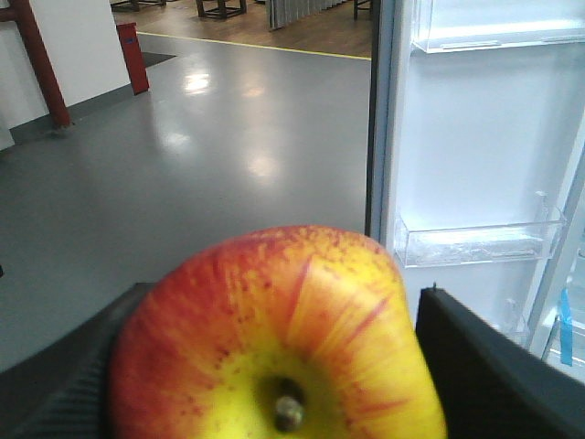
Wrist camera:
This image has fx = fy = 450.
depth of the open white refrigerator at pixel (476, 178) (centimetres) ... 81
